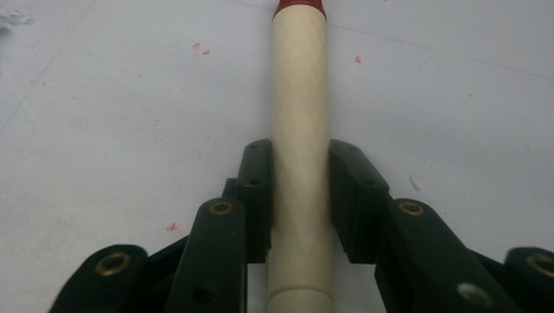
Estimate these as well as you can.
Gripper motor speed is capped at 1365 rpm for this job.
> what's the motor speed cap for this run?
1365 rpm
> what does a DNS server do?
It translates domain names into IP addresses.
> Pixel (518, 29) is how far from the camera? Answer in mm. Number only.
142
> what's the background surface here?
It's a flat, whitish surface with some small red marks and faint lines.
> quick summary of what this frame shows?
A black two-jaw gripper is closed around a cream-coloured cylinder with a red end, over a whitish surface with a few small red marks.
> Are the camera and the point at (299, 118) less than 45 millimeters apart? Yes or no?
No
